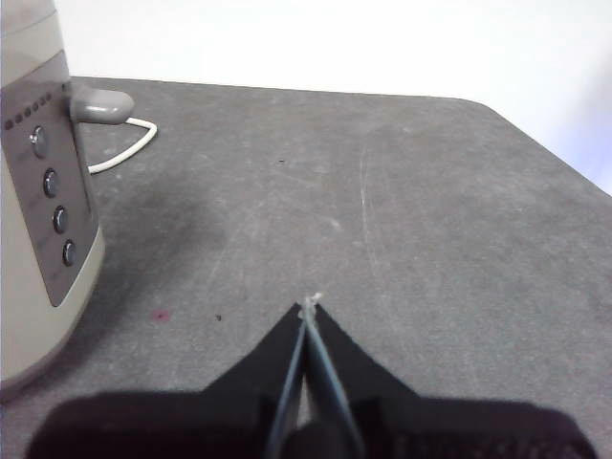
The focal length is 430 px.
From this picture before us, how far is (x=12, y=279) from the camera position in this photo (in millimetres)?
189

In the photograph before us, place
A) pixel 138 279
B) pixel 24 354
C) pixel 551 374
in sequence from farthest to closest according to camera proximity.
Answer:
pixel 138 279 > pixel 551 374 > pixel 24 354

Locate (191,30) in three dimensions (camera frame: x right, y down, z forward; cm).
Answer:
(-19.0, -30.9, 67.5)

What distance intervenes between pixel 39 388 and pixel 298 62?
24.15 inches

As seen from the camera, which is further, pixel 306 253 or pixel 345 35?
pixel 345 35

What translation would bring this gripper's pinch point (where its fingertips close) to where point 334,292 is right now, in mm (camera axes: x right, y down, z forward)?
(15, 22, 186)

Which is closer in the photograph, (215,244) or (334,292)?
(334,292)

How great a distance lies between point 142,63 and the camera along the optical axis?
699 mm

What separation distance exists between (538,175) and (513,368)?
1.094 ft

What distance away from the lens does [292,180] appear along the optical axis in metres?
0.464

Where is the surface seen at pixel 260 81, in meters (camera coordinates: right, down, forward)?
(-0.089, -0.247, 0.728)

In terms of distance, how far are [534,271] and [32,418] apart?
1.194 feet

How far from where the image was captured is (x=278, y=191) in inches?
17.27

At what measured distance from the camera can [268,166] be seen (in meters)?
0.486

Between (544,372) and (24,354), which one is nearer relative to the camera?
(24,354)

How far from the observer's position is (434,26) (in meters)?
0.695

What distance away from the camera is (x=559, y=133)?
81.3cm

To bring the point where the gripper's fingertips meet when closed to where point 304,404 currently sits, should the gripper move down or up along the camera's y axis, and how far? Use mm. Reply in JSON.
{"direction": "down", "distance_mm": 63}

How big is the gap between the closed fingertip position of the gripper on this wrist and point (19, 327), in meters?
0.151

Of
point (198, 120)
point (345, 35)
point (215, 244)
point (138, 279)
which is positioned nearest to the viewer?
point (138, 279)

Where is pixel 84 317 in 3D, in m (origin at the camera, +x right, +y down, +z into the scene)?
(-0.146, 0.057, 0.277)

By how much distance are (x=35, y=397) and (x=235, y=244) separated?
17.1cm

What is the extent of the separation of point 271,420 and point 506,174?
1.709ft

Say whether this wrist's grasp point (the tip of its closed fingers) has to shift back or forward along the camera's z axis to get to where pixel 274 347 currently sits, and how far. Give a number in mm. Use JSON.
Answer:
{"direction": "back", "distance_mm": 36}

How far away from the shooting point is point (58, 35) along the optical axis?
0.717ft

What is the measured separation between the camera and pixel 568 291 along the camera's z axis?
1.136 feet

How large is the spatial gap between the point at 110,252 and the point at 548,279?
35.0cm
